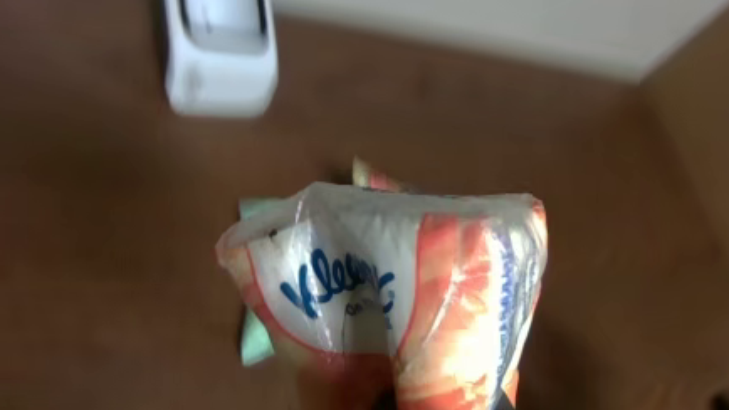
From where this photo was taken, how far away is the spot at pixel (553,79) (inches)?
Maybe 31in.
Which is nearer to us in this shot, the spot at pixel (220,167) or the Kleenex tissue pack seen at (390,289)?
The Kleenex tissue pack seen at (390,289), it seems.
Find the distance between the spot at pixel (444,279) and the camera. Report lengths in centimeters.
Looks like 7cm.
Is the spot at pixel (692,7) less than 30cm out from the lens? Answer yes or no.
no
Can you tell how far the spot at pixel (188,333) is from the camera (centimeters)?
Maybe 41cm.
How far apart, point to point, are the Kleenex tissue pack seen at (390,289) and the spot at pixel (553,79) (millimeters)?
Approximately 794mm.
